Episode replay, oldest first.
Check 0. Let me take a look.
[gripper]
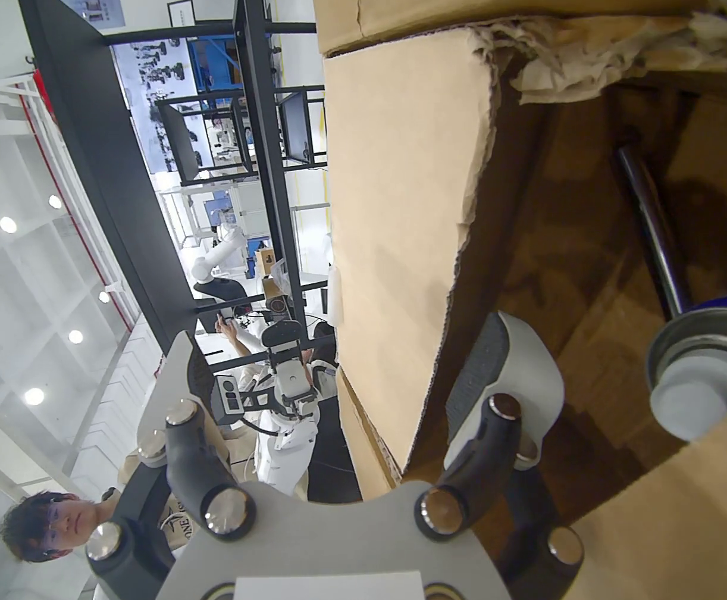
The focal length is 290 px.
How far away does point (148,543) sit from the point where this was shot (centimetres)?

6.0 cm

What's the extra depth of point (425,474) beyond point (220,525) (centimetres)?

13.8 cm

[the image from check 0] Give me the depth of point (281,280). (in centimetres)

76.4 cm

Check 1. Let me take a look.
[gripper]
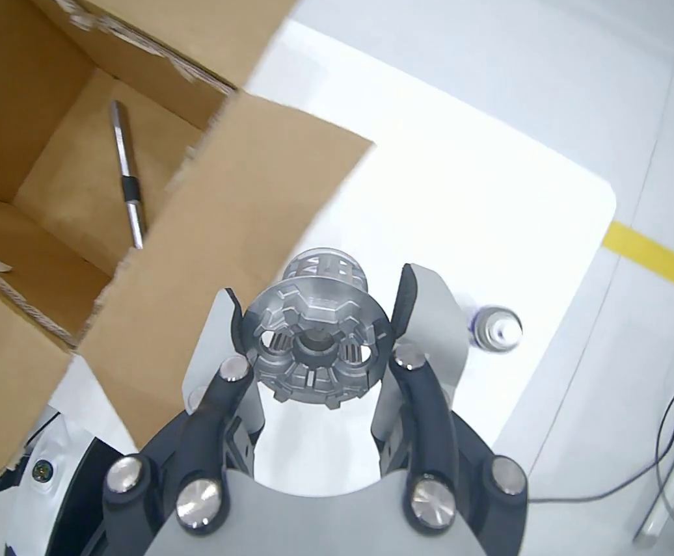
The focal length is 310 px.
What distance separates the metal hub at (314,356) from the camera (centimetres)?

11.7 cm

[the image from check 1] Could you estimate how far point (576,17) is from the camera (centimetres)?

100.4 cm

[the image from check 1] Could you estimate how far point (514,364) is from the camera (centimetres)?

37.8 cm

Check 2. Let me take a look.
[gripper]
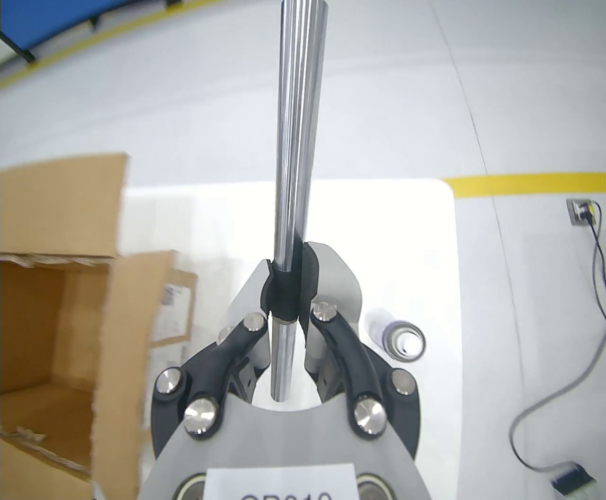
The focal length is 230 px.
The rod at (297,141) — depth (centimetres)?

9.7 cm

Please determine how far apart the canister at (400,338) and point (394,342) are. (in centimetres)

0.9 cm

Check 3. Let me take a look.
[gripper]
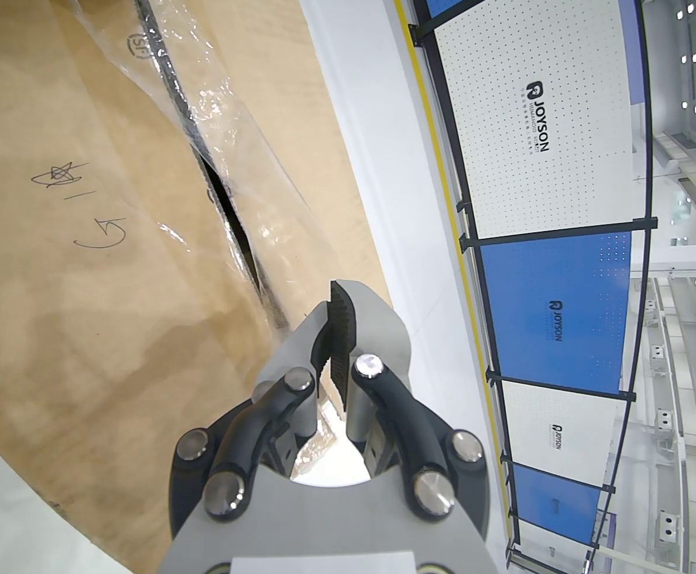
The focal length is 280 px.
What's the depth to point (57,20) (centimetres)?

8.8 cm

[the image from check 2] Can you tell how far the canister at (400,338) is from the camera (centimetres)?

23.0 cm

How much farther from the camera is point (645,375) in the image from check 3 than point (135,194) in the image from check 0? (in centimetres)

136.1 cm

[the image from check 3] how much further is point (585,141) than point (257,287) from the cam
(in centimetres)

142.3 cm

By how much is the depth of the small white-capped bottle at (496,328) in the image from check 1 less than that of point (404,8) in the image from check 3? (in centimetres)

138.0 cm

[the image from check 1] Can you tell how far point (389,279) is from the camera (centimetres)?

38.4 cm

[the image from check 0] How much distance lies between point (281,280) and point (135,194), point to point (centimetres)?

38.6 cm

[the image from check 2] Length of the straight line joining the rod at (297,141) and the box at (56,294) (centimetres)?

55.4 cm

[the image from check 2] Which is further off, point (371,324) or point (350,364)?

Point (371,324)

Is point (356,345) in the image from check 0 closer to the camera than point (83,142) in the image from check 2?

Yes

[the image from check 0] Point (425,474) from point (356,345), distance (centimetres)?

9.8 cm

